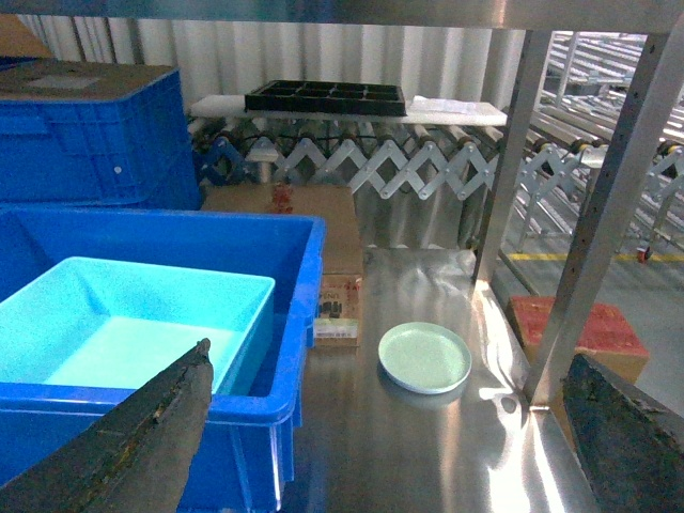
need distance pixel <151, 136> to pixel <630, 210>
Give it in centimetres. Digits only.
77.2
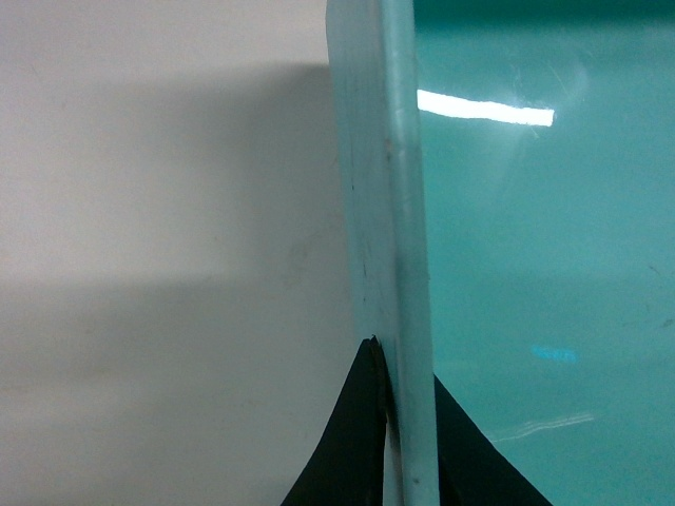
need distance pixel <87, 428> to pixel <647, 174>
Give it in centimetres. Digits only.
23.8
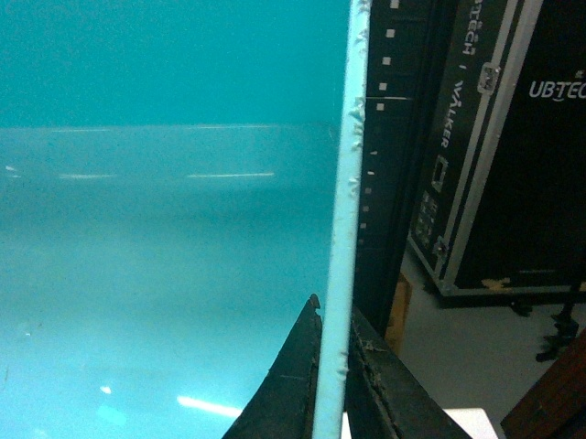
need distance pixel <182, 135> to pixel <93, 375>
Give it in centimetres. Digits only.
11.7
